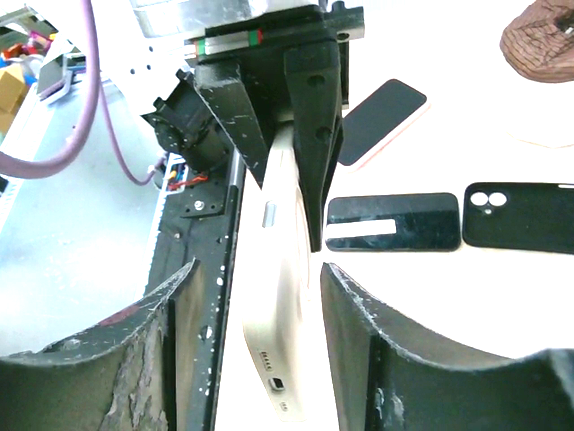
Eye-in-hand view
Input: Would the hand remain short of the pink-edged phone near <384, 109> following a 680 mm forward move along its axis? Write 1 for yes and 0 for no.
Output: 0
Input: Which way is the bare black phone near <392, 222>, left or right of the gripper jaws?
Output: Right.
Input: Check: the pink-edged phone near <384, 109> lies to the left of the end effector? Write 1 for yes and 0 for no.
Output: 0
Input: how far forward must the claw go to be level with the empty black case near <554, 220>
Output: About 167 mm.
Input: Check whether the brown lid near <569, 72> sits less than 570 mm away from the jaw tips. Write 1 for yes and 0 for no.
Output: 1
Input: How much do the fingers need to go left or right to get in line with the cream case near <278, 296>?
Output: Right: 6 mm.
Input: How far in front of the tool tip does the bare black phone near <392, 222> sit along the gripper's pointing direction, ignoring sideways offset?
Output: About 204 mm.
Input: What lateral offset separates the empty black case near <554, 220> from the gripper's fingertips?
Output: Right: 289 mm.
